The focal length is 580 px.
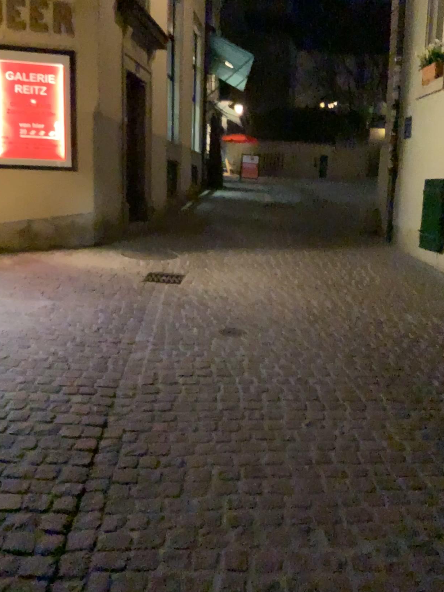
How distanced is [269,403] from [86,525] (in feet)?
3.98

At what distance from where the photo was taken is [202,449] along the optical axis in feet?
8.28

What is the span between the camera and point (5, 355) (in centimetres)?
343

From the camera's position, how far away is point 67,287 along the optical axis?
4.97m

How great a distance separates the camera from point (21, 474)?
7.48ft

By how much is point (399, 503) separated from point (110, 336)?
228 centimetres

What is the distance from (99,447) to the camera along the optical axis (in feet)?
8.27

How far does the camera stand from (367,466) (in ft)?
7.87

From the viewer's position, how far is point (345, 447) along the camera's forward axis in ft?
8.37

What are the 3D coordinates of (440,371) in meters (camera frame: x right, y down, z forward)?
(1.30, 0.45, 3.43)

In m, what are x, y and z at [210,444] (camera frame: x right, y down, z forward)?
(-0.05, 0.65, 2.57)

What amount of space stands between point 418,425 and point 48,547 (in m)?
1.73

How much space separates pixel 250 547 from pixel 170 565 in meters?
0.27

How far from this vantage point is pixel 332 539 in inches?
77.1

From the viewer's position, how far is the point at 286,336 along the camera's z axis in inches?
157

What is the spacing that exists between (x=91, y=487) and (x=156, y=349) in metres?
1.51

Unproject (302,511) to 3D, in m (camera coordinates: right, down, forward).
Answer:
(0.29, 0.77, 2.10)

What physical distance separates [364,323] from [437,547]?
2522 mm
